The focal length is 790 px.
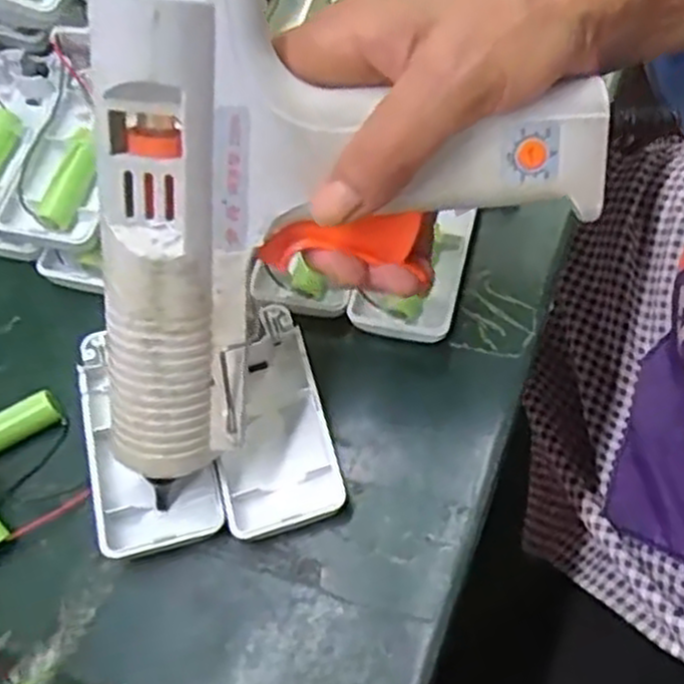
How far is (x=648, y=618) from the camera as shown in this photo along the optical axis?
44.4cm

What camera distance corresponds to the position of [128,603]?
317 millimetres

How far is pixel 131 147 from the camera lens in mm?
252

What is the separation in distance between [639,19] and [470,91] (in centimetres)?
7.4

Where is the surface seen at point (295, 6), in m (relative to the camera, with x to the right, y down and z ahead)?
(-0.021, -0.164, 0.385)

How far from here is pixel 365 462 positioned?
330 millimetres

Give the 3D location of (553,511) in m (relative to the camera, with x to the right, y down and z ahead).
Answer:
(0.151, 0.120, 0.545)

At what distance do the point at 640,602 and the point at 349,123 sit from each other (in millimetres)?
351

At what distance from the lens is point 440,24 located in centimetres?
22.9

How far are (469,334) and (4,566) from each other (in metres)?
0.209

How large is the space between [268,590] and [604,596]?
0.877 ft

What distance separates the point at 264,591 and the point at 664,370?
0.337 meters

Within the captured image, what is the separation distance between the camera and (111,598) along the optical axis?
1.045 ft

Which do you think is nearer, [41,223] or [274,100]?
[274,100]

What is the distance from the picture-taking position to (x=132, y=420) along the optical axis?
286 millimetres

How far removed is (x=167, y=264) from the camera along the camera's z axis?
0.846 ft

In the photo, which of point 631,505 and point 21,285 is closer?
point 21,285

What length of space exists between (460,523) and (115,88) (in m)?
0.199

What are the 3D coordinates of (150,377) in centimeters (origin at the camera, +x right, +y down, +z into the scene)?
(-6.3, 1.2, 27.5)

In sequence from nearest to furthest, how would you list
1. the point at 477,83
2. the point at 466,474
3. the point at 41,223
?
the point at 477,83, the point at 466,474, the point at 41,223

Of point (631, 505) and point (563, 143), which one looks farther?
point (631, 505)

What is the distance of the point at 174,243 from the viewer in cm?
25.9

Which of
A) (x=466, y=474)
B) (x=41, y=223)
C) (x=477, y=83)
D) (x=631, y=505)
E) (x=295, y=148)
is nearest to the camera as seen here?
(x=477, y=83)
